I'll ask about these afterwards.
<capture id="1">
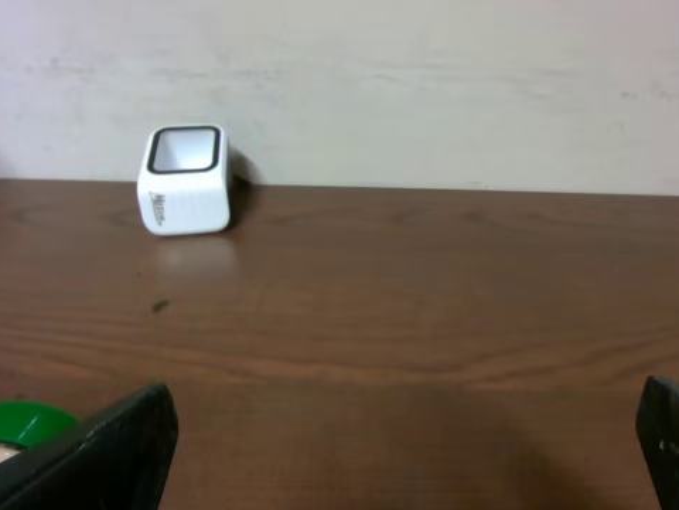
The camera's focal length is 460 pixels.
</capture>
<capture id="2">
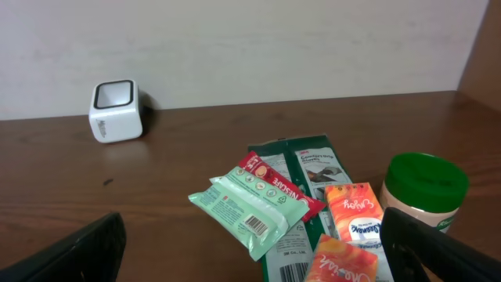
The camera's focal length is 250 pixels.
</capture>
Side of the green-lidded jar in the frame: right.
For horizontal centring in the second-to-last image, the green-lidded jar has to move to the right.
